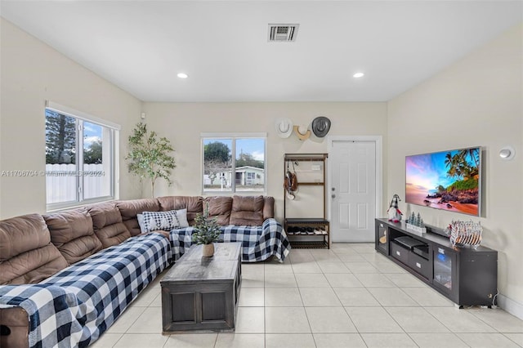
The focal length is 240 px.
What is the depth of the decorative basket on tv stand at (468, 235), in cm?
243.9
